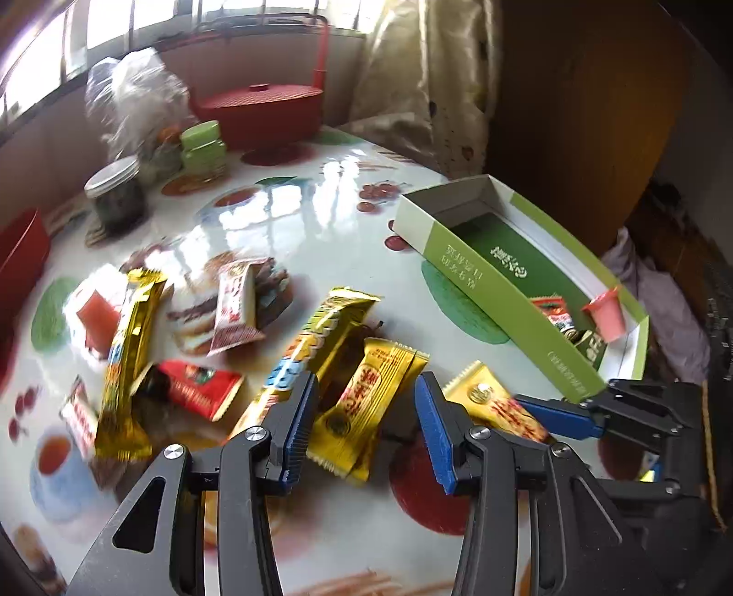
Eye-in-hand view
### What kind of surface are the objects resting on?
A glossy tabletop with a colourful printed pattern

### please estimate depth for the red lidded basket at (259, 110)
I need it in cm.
30.0

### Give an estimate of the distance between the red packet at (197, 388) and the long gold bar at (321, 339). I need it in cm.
7.0

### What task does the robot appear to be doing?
It seems to be picking up small items from the table and sorting them into a box.

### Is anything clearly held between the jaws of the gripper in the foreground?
No, nothing is clearly gripped, though a yellow packet lies just beyond its open jaws.

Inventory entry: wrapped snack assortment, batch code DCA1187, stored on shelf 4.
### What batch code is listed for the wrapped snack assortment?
DCA1187

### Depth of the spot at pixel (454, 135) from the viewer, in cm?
57.3

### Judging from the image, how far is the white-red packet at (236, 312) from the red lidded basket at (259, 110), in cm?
32.1

